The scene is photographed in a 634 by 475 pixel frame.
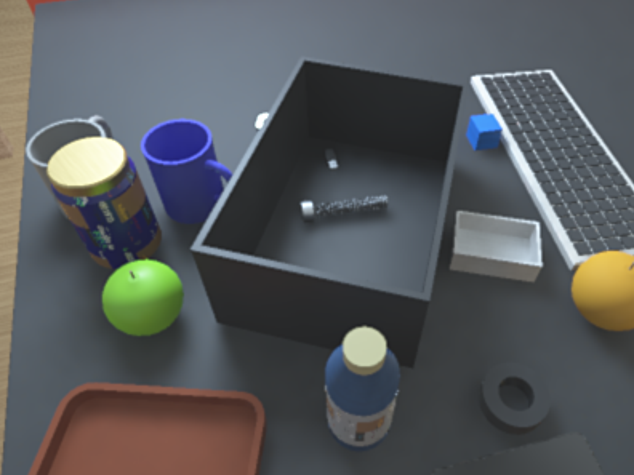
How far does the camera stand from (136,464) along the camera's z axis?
1.494 feet

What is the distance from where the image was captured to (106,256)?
0.565m

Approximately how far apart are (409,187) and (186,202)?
26.3 cm

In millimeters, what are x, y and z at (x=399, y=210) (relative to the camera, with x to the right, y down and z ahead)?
(100, -33, 623)

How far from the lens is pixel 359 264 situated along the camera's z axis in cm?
57.5

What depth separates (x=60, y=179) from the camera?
497 millimetres

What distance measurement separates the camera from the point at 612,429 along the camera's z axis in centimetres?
45.2

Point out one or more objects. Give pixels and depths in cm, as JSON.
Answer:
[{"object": "block", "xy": [484, 131], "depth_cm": 66.6}, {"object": "jar", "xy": [104, 200], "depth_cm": 50.6}, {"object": "bottle", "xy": [361, 391], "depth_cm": 37.4}]

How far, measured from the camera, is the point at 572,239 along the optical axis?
56.8cm

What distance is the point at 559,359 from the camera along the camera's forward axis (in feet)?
1.631

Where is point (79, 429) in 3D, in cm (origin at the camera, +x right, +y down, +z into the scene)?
(-20.2, 16.4, 47.7)

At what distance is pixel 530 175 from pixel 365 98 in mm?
227

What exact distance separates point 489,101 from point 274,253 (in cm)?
39.1

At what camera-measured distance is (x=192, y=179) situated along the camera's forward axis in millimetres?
575
